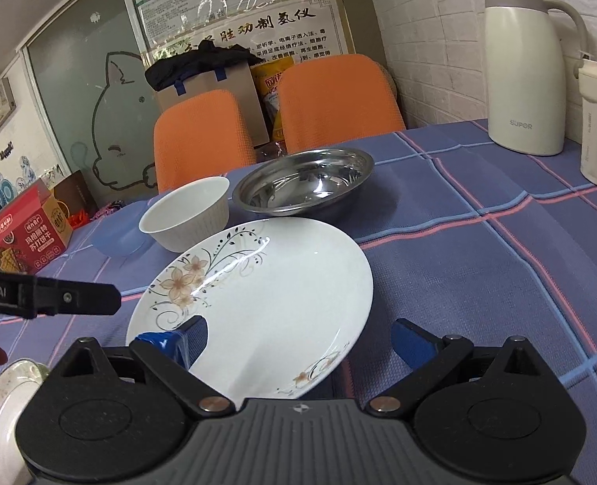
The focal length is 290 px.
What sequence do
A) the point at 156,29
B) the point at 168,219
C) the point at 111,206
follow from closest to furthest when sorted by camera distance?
the point at 168,219 < the point at 156,29 < the point at 111,206

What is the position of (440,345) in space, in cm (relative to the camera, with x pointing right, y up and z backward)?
(4.9, -3.5, -8.8)

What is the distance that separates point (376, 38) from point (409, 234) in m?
1.249

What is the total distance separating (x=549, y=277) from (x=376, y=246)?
0.482 ft

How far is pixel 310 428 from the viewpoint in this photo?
4.8 centimetres

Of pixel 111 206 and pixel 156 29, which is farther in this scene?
pixel 111 206

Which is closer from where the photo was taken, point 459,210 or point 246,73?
point 459,210

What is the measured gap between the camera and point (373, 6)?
953mm

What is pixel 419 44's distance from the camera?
2.382 feet

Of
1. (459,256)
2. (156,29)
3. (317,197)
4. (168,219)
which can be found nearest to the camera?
(459,256)

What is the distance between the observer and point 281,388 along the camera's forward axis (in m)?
0.149

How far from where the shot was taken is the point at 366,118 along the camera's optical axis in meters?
0.831

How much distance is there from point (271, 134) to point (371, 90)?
49.5 centimetres

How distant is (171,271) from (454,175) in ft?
1.028

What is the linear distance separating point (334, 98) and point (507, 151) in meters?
0.620

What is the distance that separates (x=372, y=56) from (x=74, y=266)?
1348 millimetres

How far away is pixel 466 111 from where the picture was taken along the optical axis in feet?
2.041

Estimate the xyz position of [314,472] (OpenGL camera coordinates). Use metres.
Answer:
(0.002, -0.038, -0.037)

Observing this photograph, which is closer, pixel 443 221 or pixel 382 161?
pixel 443 221

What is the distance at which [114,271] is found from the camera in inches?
12.95

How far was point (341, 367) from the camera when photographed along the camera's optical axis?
0.523 feet

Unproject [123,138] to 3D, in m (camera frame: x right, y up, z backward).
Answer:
(-0.965, 0.576, -1.337)

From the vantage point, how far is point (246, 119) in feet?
3.560
